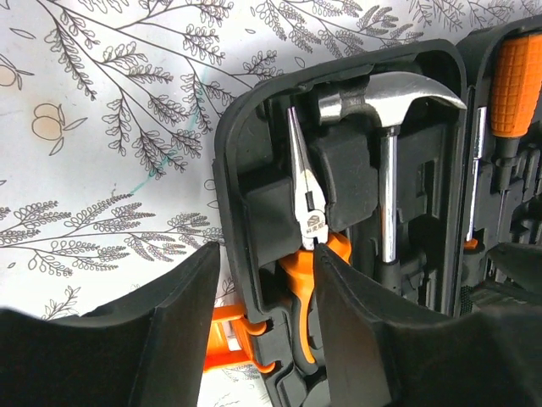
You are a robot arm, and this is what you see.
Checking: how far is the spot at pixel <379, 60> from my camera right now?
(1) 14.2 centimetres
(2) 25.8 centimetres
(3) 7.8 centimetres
(1) 14.2 centimetres
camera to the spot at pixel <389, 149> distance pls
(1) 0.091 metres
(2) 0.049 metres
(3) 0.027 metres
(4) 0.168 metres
(4) 0.168 metres
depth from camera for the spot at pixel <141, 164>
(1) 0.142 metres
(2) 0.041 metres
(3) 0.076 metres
(1) 0.142 metres
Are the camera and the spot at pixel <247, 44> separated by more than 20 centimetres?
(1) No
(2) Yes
(1) No
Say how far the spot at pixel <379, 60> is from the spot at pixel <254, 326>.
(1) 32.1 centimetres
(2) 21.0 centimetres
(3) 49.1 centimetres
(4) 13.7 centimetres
(4) 13.7 centimetres
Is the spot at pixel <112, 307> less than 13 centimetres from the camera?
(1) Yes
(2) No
(1) Yes
